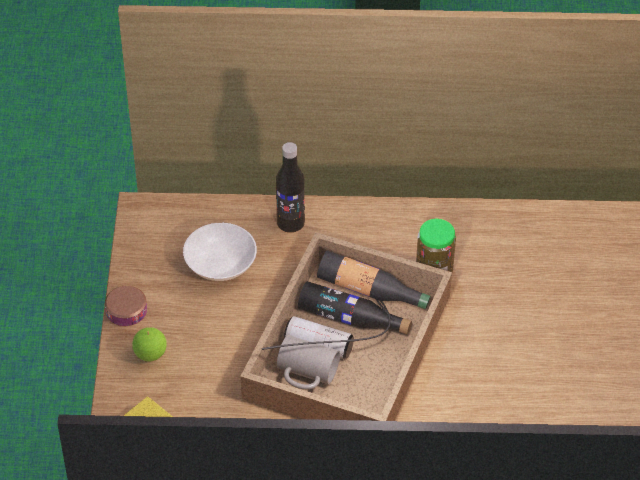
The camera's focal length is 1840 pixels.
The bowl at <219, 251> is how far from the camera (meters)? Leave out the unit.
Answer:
3.90
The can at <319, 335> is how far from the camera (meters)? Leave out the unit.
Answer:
3.69
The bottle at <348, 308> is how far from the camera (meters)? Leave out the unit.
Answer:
3.73
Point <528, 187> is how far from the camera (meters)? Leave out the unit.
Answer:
4.42
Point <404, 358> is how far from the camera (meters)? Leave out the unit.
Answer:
3.71
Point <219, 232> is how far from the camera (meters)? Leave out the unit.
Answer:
3.90
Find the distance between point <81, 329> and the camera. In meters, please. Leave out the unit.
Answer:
4.89
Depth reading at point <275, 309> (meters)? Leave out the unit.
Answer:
3.70
